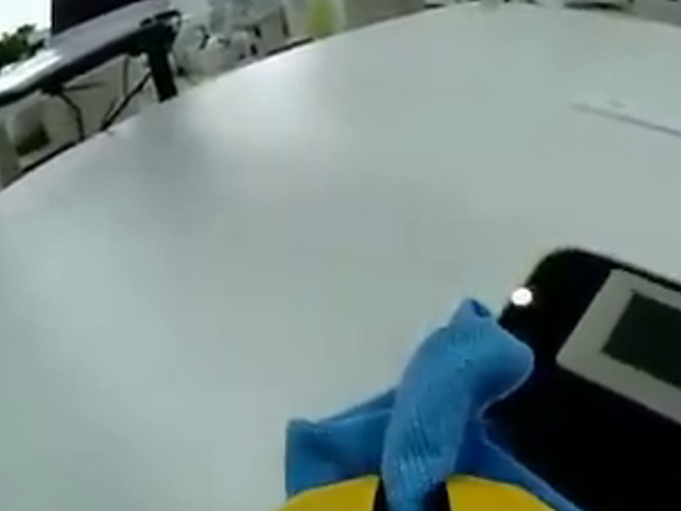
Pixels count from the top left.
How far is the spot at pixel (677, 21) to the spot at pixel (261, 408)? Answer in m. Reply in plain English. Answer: The 3D distance between the spot at pixel (677, 21) and the spot at pixel (261, 408) comes to 2.671 metres.
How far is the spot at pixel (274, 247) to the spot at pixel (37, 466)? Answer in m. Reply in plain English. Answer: The 3D distance between the spot at pixel (274, 247) and the spot at pixel (37, 466) comes to 0.159 metres.
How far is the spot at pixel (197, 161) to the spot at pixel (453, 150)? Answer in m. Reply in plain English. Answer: The 3D distance between the spot at pixel (197, 161) and the spot at pixel (453, 150) comes to 0.199 metres.
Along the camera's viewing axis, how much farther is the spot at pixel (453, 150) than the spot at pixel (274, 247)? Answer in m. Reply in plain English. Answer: The difference in camera distance, the spot at pixel (453, 150) minus the spot at pixel (274, 247), is 0.060 metres.
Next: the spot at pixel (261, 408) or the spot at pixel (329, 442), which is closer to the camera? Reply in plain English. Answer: Comparing the spot at pixel (261, 408) and the spot at pixel (329, 442), the smaller distance from the camera belongs to the spot at pixel (329, 442).
